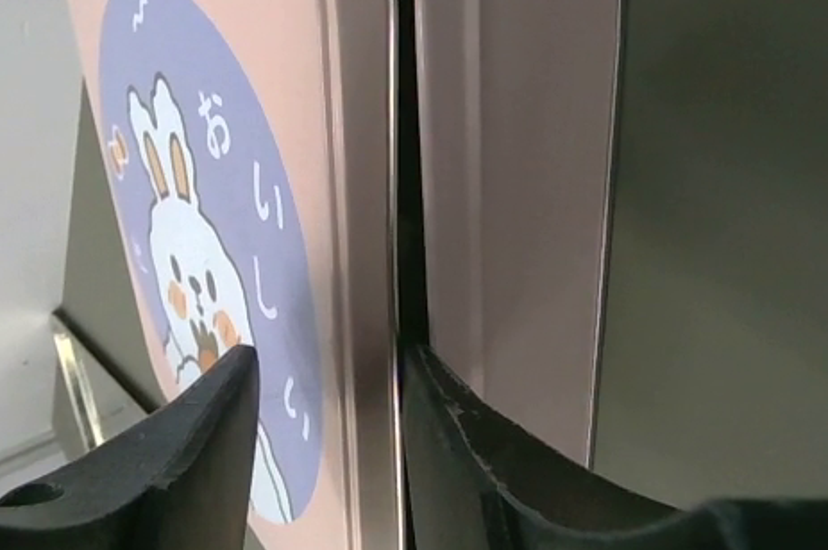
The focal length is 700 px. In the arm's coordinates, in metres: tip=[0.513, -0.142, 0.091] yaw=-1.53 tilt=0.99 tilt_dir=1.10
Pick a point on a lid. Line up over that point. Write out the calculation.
Lid: at (233, 29)
Where the gripper would land: (332, 361)
Gap right in the picture ≈ -0.027 m
Gap up in the picture ≈ 0.065 m
Picture right, in the arm's axes = (cos(yaw), sin(yaw)) = (cos(-1.53), sin(-1.53)) = (0.041, -0.999)
Picture up, in the arm's axes = (-sin(yaw), cos(yaw)) = (0.999, 0.041)
Move = gap right × picture right + gap up × picture up = -0.027 × (0.041, -0.999) + 0.065 × (0.999, 0.041) = (0.064, 0.030) m
New position = tip + move = (0.513, -0.142) + (0.064, 0.030) = (0.577, -0.112) m
Distance to move = √(0.064² + 0.030²) = 0.071 m
Lined up before moving (within 0.02 m)? 0.071 ≥ 0.02, so no
